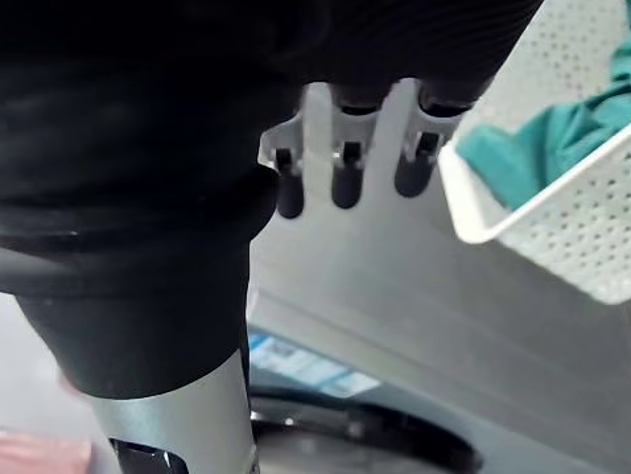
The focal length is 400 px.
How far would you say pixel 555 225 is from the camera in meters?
0.224

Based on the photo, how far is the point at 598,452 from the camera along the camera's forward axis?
429mm

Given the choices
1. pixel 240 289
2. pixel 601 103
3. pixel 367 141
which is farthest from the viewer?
pixel 601 103

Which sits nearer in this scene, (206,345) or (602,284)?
(206,345)

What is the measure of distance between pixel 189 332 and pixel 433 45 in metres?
0.065

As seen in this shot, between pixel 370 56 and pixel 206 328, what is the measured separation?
2.15 inches

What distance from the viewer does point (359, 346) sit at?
0.366m

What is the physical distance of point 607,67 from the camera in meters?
0.361

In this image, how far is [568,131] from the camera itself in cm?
33.9

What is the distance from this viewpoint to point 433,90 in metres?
0.092

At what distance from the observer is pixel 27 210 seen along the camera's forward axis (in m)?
0.051

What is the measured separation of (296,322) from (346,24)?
30.8 centimetres

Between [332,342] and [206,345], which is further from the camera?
[332,342]

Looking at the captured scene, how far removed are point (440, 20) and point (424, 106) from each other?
2.18 inches

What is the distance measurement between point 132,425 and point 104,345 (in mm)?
16

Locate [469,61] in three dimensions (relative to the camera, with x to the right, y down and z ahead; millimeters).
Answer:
(30, -34, 78)

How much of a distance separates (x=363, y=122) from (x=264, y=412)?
34.7 cm

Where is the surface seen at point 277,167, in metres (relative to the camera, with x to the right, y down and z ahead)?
(-0.014, -0.025, 0.147)

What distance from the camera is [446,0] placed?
0.063 m

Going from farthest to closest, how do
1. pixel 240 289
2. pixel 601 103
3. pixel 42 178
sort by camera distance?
pixel 601 103 → pixel 240 289 → pixel 42 178

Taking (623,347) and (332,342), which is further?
(623,347)

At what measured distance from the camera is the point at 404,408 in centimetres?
37.6

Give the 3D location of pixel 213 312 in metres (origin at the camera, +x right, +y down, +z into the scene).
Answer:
(-0.016, 0.012, 0.065)
